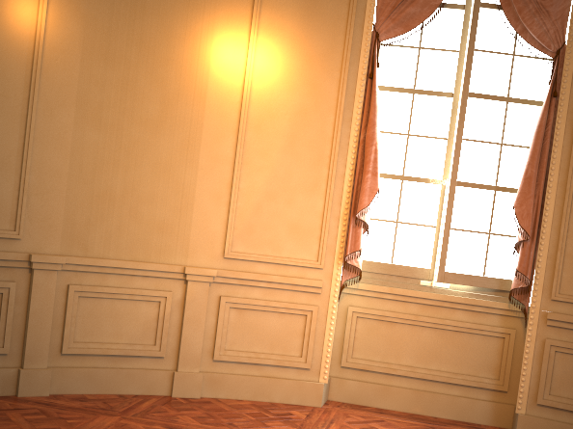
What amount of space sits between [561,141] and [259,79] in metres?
2.07

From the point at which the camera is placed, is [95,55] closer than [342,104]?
Yes

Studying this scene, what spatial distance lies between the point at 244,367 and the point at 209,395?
1.00ft

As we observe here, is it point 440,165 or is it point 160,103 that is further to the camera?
point 440,165

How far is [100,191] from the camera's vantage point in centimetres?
554

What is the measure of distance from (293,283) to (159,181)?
114 cm

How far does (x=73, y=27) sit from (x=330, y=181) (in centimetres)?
194

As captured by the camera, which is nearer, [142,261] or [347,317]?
[142,261]

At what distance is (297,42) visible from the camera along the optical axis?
591 centimetres

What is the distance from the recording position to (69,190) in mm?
5436

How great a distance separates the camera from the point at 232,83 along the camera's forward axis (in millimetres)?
5829

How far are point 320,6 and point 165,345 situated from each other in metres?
2.54

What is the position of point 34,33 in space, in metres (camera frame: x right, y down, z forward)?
(-1.51, -1.08, 5.25)

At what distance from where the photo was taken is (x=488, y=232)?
235 inches

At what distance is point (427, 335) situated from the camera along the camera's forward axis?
20.0ft

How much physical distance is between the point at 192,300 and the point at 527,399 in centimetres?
236

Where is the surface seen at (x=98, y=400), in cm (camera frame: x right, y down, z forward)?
(-119, 118, 541)

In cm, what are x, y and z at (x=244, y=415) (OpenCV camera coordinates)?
(-27, 129, 545)

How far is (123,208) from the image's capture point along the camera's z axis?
18.4ft

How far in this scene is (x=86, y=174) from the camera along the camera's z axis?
5.48 meters

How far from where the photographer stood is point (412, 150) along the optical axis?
20.1 feet
